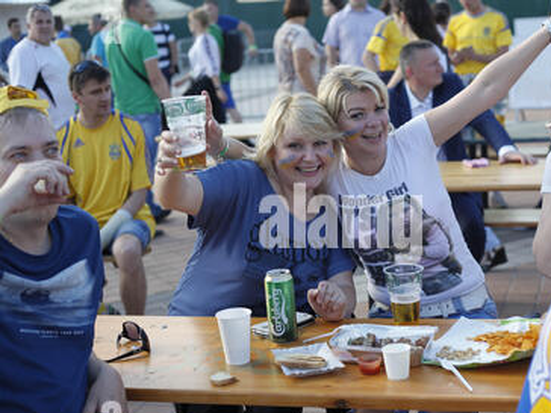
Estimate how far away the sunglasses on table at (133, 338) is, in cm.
232.8
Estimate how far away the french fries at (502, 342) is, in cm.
203.7
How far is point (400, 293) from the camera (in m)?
2.309
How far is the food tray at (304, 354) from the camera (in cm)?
204.8
